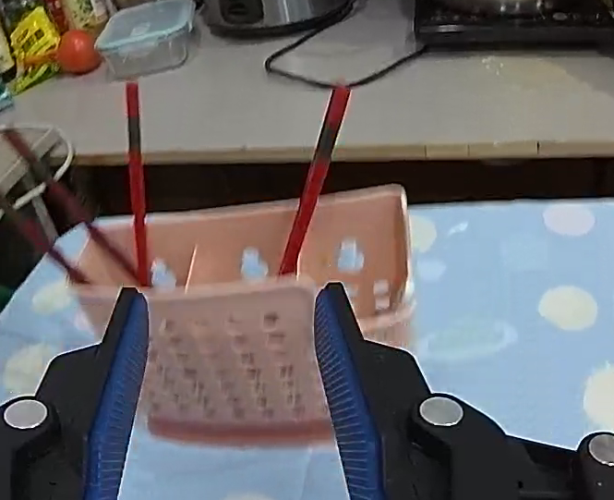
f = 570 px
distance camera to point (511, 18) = 663 mm
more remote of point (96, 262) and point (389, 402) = point (96, 262)
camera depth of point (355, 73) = 700 mm
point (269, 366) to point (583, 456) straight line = 251 mm
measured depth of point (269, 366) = 316 mm
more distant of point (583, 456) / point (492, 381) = point (492, 381)
